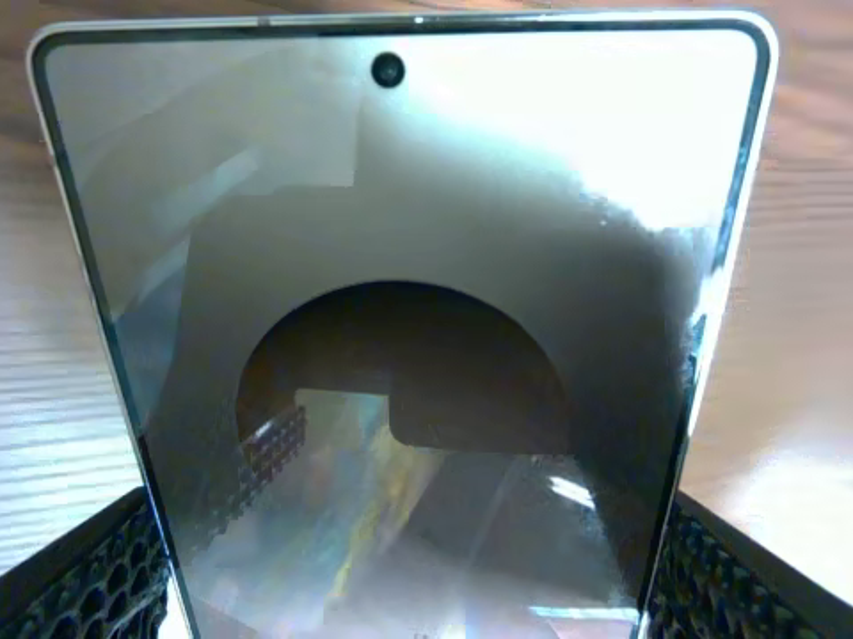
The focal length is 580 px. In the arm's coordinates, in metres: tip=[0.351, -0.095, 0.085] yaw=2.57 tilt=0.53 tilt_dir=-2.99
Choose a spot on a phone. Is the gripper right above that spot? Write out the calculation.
Phone: at (406, 205)
Where the gripper would land: (408, 524)
Error right in the picture ≈ -0.008 m
Error up in the picture ≈ 0.050 m
Picture right, in the arm's axes = (cos(yaw), sin(yaw)) = (cos(2.57), sin(2.57)) = (-0.841, 0.541)
Picture up, in the arm's axes = (-sin(yaw), cos(yaw)) = (-0.541, -0.841)
Move = error right * picture right + error up * picture up = -0.008 * (-0.841, 0.541) + 0.050 * (-0.541, -0.841) = (-0.020, -0.046) m
Goal = tip + move = (0.351, -0.095) + (-0.020, -0.046) = (0.331, -0.141) m
Length of the move = sqrt((-0.020)^2 + (-0.046)^2) = 0.050 m
Lined up (within 0.02 m)? 0.050 >= 0.02, so no
